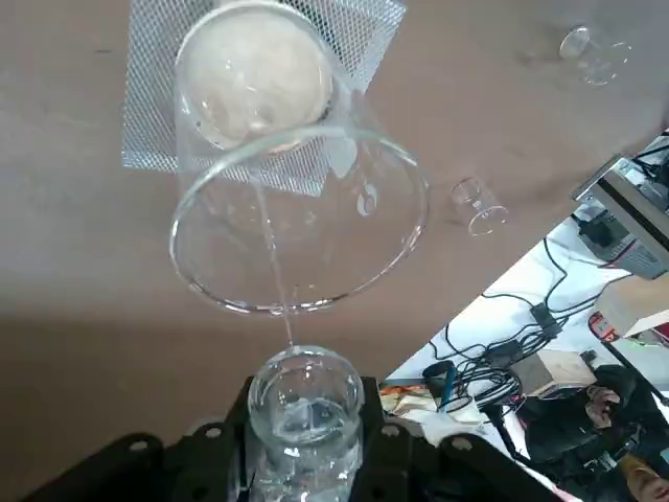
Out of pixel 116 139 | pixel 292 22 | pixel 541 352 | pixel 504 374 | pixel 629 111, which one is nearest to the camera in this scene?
pixel 292 22

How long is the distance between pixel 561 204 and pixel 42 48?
25.29 inches

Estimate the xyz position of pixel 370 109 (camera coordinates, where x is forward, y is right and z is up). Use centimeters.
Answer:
(39.9, 3.4, 14.2)

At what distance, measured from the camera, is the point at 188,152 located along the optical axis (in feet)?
0.77

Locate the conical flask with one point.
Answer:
(298, 214)

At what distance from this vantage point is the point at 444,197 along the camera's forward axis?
526mm

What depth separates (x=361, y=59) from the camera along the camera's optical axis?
0.22 m

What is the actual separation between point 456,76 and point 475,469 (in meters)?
0.39

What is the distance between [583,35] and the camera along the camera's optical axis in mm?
398

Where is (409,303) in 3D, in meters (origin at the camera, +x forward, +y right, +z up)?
(0.713, 0.129, -0.090)

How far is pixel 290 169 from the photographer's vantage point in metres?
0.26

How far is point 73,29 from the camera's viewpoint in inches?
11.30

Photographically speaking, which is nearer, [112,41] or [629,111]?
[112,41]

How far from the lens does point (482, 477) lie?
0.09 meters

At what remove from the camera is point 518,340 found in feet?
3.20

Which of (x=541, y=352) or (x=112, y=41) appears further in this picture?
(x=541, y=352)

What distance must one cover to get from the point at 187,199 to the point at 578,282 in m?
0.91

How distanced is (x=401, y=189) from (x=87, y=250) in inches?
16.00
